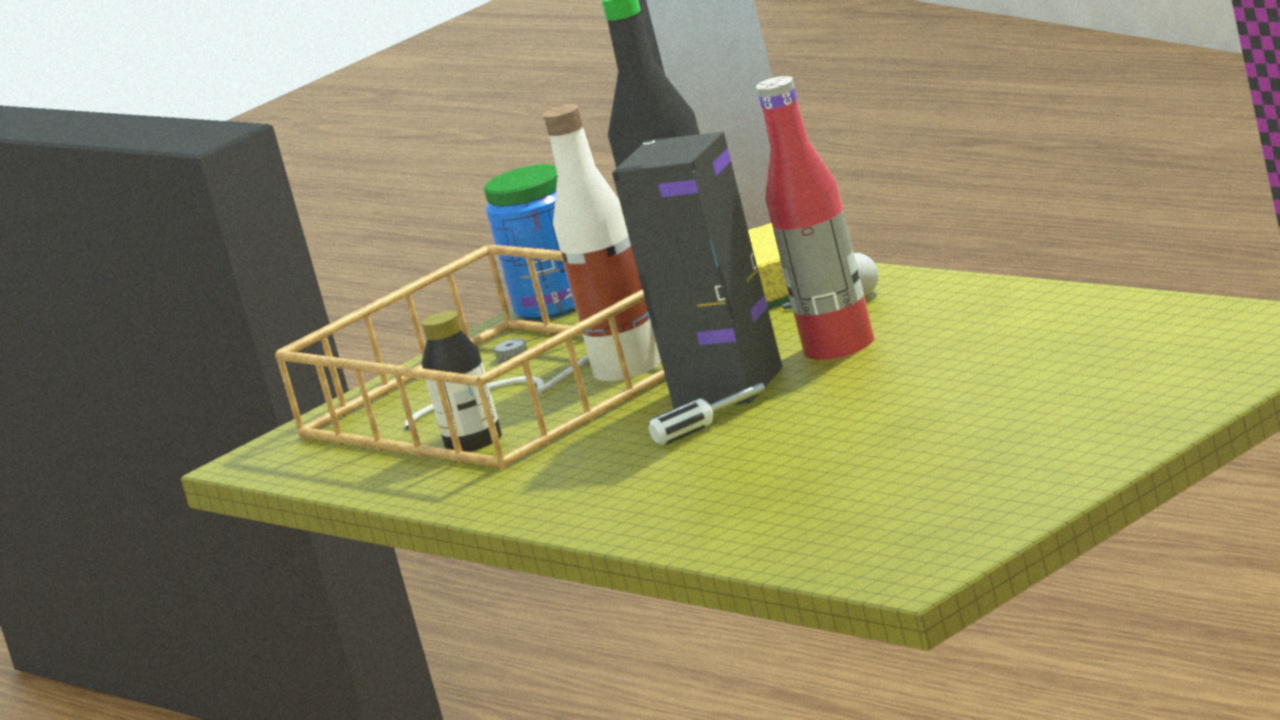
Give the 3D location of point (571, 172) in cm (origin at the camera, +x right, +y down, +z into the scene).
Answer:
(-5.7, -15.5, 342.9)

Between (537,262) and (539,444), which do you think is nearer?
(539,444)

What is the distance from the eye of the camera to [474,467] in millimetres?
3356

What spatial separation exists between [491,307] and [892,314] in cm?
358.4

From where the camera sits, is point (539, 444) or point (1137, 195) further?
point (1137, 195)

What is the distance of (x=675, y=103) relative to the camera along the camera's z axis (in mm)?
3469

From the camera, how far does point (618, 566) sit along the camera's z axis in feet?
10.138

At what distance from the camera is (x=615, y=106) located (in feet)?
11.406

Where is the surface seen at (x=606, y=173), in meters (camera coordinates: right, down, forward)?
(-0.062, -0.343, 7.616)

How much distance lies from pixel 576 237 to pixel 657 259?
0.137m

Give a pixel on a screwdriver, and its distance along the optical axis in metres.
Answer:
(693, 416), 3.293 metres

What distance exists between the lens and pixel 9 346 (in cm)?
556.0

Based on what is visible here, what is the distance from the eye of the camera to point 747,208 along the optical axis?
549.7 cm

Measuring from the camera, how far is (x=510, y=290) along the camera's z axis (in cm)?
368.6

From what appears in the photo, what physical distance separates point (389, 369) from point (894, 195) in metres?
3.719

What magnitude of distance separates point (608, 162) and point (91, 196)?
8.278ft

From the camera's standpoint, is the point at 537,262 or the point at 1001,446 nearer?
the point at 1001,446

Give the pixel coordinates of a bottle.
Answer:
(811, 233)

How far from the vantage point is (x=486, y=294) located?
23.258 ft
